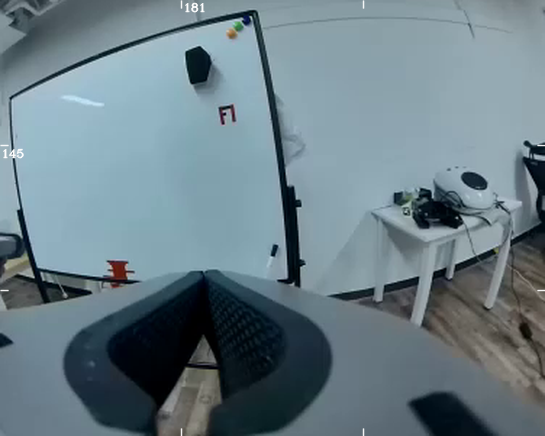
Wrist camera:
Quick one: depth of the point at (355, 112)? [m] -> About 1.511 m.
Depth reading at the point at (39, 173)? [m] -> That's 0.581 m.
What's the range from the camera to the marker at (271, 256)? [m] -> Approximately 0.737 m.
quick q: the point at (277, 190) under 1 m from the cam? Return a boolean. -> true
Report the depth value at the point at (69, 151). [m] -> The depth is 0.574 m.
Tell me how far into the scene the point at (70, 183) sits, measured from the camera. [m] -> 0.613 m.
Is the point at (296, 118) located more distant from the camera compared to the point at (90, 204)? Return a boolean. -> true
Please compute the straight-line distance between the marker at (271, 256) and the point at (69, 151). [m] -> 0.866 m or so.
